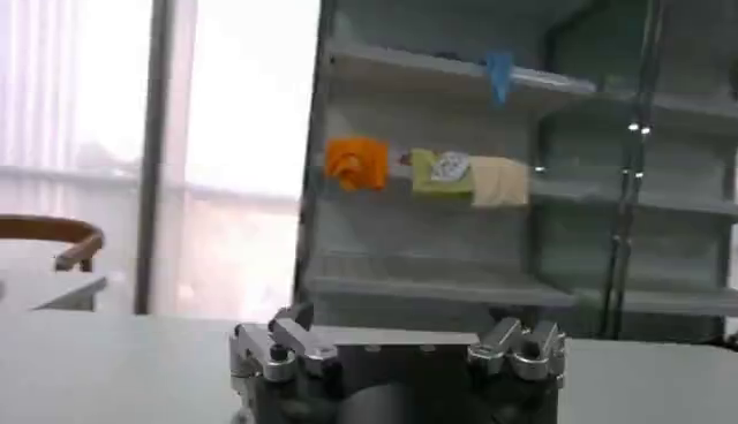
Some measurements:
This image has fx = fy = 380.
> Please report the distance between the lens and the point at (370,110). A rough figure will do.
1.5 meters
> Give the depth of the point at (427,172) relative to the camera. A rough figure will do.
1.1 meters
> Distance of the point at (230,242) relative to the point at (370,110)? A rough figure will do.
0.8 meters
